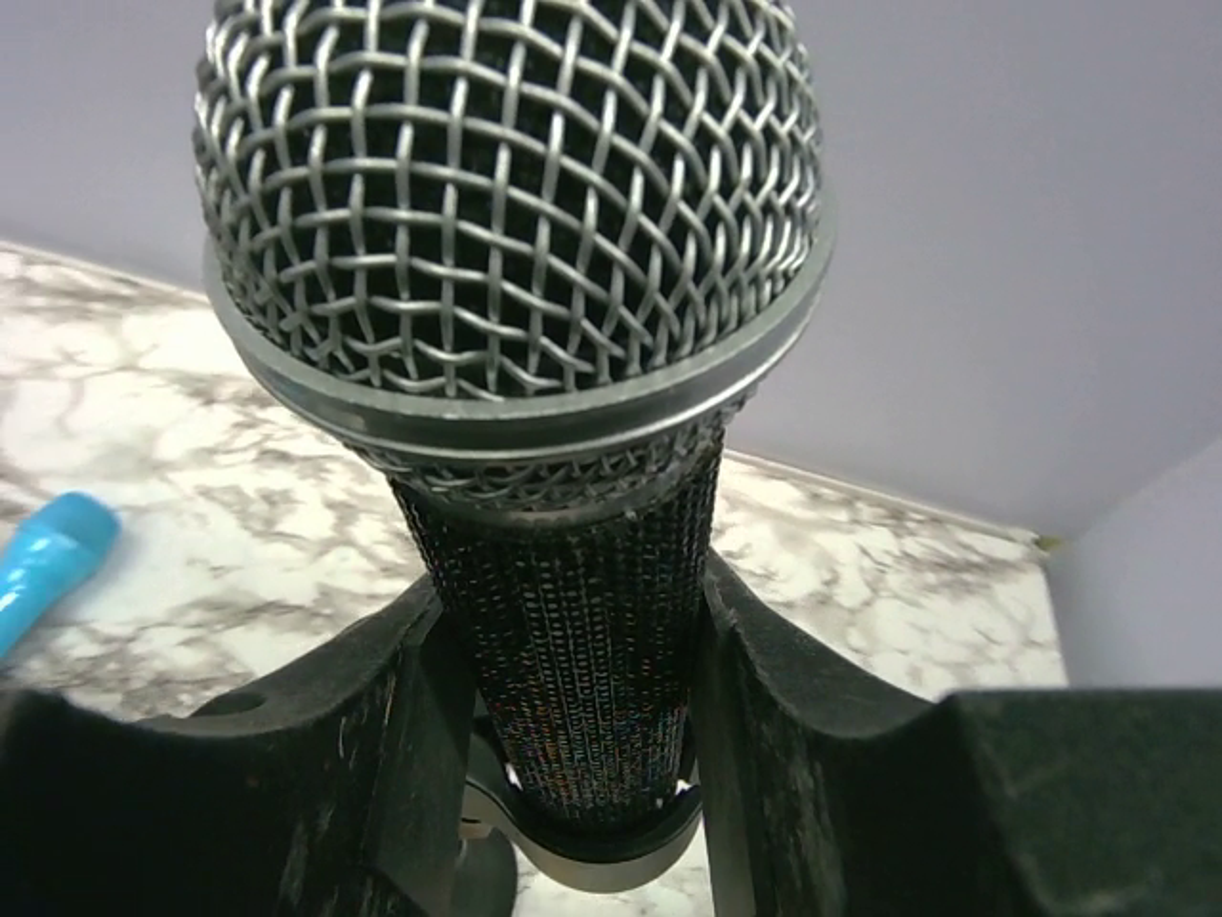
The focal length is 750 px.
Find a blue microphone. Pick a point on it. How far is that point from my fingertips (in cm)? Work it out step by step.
Where the fingertips would meet: at (585, 561), depth ≈ 14.9 cm
Blue microphone: at (58, 549), depth ≈ 44.0 cm
Ahead = object depth − fingertip depth = 44.0 − 14.9 = 29.1 cm
Right of the fingertips ≈ -32.5 cm
Down from the fingertips ≈ 3.2 cm
Total distance = √(ahead² + right² + down²) = √(29.1² + (-32.5)² + 3.2²) = 43.7 cm
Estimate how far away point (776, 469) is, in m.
0.678
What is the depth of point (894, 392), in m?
0.604
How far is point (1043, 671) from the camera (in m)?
0.623
